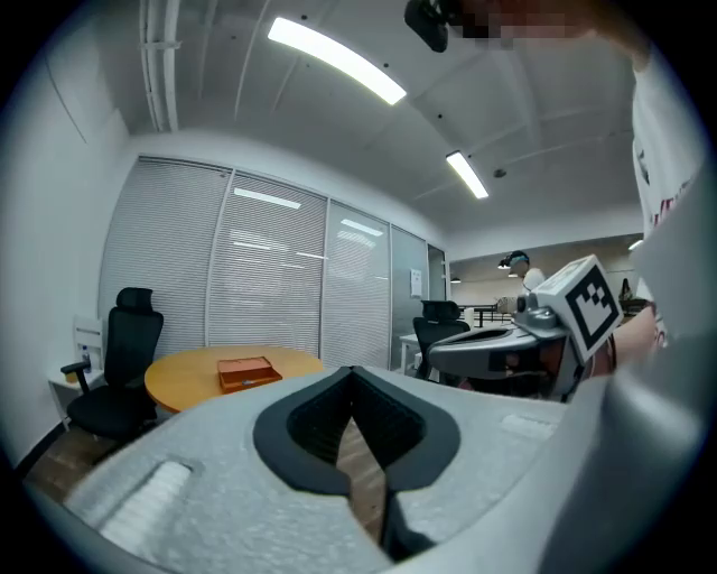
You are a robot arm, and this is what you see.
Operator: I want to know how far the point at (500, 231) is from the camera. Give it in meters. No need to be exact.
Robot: 3.1
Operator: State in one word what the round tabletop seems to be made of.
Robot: Wood
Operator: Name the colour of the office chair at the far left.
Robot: Black
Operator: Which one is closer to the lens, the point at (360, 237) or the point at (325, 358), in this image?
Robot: point at (325, 358)
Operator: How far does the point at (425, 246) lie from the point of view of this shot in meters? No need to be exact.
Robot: 3.2
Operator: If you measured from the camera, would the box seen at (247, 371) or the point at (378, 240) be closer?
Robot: box seen at (247, 371)
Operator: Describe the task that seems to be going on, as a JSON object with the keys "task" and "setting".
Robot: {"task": "using hand-held grippers near a table, possibly to handle the open container on it", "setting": "office room"}
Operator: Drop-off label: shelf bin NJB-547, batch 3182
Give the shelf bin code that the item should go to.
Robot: NJB-547
